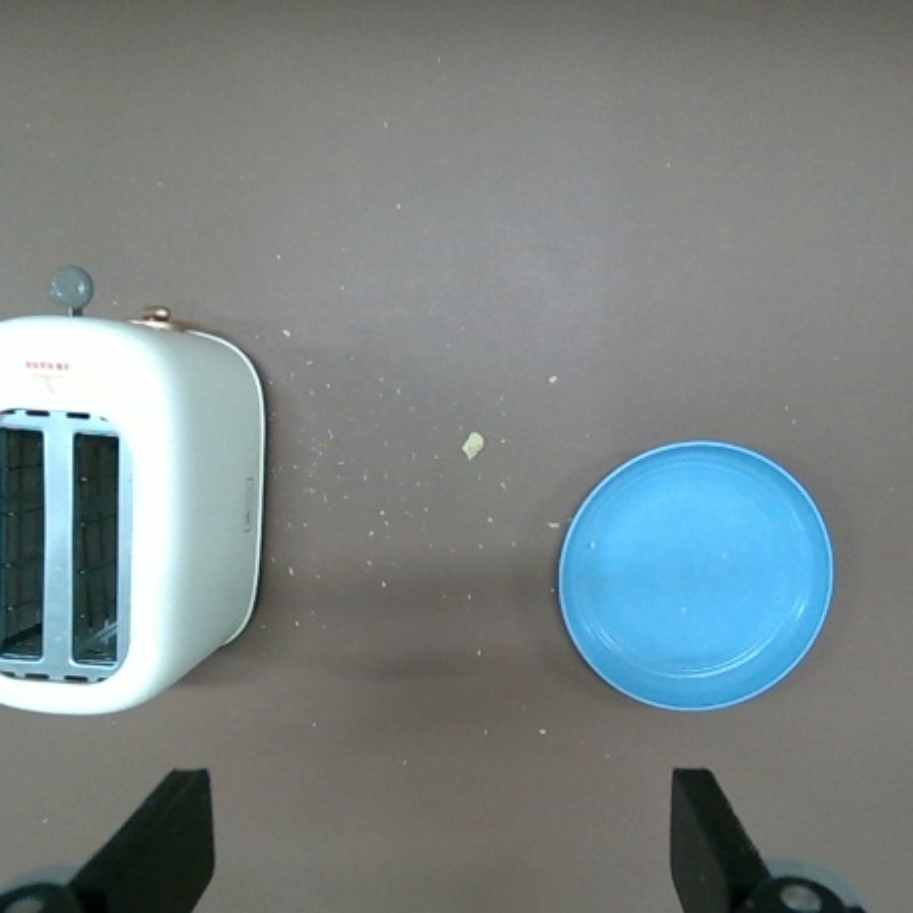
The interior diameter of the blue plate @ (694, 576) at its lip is 18.6 cm.
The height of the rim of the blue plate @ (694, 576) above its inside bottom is 1.7 cm.
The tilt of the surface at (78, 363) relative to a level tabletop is 6°.
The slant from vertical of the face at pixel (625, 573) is 88°.
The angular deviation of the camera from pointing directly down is 5°.
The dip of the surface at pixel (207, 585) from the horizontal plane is 89°.
